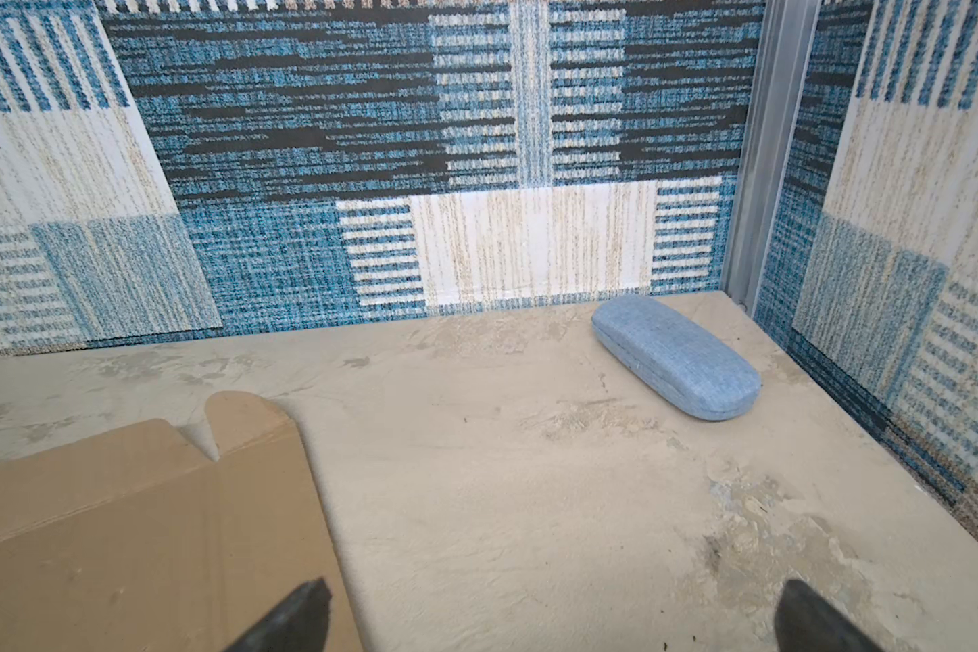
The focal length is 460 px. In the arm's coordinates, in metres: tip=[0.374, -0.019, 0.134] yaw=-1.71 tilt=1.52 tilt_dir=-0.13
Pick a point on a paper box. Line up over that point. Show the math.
Paper box: at (86, 586)
Spot straight below the gripper: below the image
Gap right in the image ≈ -0.241 m
Gap up in the image ≈ 0.094 m
Image right, in the arm's axes = (cos(yaw), sin(yaw)) = (cos(-1.71), sin(-1.71)) = (-0.139, -0.990)
Image up, in the arm's axes = (-sin(yaw), cos(yaw)) = (0.990, -0.139)
Move = gap right × image right + gap up × image up = -0.241 × (-0.139, -0.990) + 0.094 × (0.990, -0.139) = (0.127, 0.226) m
Target = tip + move = (0.374, -0.019) + (0.127, 0.226) = (0.501, 0.207) m
Length of the move = √(0.127² + 0.226²) = 0.259 m
Lined up before moving (within 0.02 m)? 0.259 ≥ 0.02, so no
